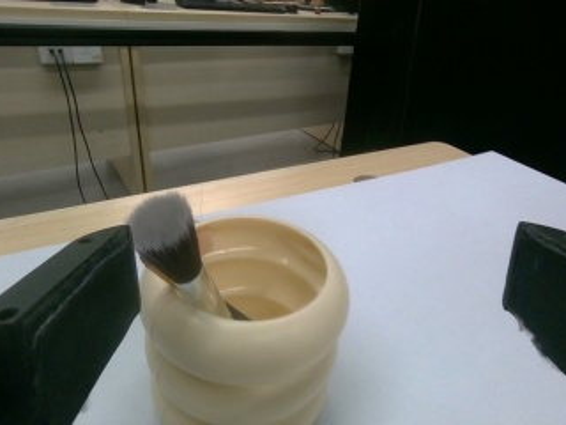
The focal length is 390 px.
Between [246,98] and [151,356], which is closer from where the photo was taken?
[151,356]

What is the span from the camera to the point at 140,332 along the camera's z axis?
26.3cm

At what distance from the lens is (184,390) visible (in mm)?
173

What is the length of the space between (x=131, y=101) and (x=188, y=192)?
101.4 centimetres

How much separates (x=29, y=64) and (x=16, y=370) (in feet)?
4.380

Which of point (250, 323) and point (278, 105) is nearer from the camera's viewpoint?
point (250, 323)

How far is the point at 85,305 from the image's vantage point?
0.070 metres

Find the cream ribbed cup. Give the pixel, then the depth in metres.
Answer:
(241, 328), 0.154 metres

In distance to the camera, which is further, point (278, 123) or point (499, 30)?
point (278, 123)

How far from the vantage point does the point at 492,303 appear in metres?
0.321

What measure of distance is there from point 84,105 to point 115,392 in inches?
48.56

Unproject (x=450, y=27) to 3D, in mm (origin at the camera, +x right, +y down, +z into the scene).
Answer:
(544, -602, 1240)

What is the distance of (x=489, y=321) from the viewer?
304 millimetres

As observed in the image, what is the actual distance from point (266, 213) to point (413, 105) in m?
1.258

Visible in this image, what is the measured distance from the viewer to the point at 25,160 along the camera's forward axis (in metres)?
1.207

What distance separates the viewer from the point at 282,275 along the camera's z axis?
0.776 ft

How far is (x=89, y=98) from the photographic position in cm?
123.7

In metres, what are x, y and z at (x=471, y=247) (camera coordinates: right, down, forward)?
(0.193, 0.035, 0.391)
